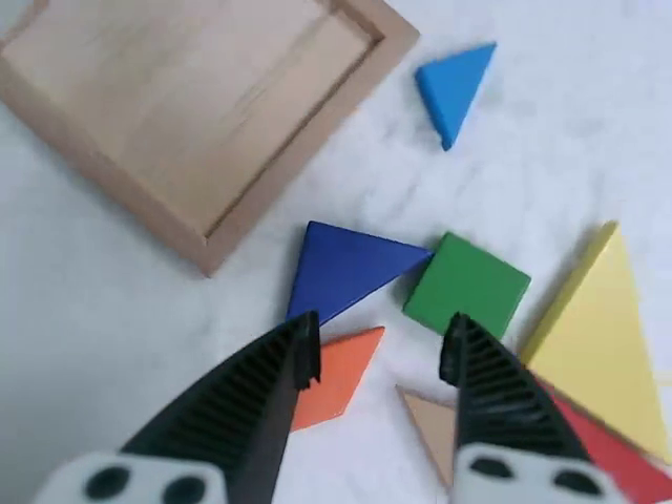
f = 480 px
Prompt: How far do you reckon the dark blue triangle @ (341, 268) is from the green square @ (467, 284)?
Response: Roughly 0.048 m in a straight line.

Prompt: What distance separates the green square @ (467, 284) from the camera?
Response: Roughly 0.177 m from the viewpoint.

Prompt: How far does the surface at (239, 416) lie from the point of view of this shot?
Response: About 0.090 m from the camera.

